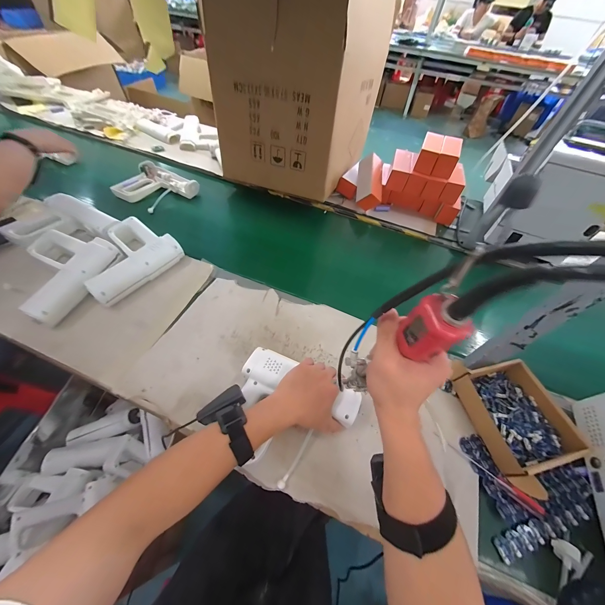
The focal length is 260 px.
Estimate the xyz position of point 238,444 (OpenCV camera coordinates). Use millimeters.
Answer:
(-83, 184, 332)

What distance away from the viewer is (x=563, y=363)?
83.8cm

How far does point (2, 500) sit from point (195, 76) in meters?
2.216

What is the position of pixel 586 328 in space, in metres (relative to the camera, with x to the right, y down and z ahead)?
(0.894, 0.083, 0.807)

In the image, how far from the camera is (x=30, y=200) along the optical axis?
745 millimetres

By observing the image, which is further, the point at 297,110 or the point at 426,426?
the point at 297,110

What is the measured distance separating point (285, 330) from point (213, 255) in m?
0.348

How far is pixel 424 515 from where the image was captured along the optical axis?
0.240 metres

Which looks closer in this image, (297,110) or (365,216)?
(297,110)

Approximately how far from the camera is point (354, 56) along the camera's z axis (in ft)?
2.028

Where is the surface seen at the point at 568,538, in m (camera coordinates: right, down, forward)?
(0.395, 0.351, 0.381)

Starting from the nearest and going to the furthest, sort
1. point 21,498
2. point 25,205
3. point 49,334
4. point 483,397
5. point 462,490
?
point 462,490, point 483,397, point 49,334, point 21,498, point 25,205

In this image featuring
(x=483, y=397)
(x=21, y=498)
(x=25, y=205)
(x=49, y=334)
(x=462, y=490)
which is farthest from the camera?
(x=25, y=205)

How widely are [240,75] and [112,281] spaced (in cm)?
59.7

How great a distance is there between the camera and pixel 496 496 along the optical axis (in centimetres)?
40.7

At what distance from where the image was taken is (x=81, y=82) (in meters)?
1.692

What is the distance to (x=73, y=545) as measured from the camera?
0.782 ft

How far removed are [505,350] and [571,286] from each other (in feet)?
0.504

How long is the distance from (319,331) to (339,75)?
1.961 ft

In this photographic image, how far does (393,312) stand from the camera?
0.264 metres

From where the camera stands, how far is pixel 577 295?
341mm

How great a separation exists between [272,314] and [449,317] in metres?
0.428

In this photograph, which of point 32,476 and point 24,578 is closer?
point 24,578
